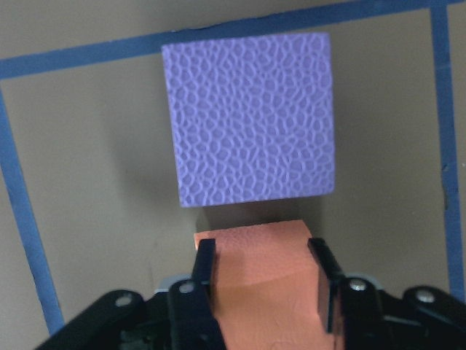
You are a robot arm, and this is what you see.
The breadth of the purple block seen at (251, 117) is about 0.059 m.
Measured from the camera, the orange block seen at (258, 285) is 0.132 m away.
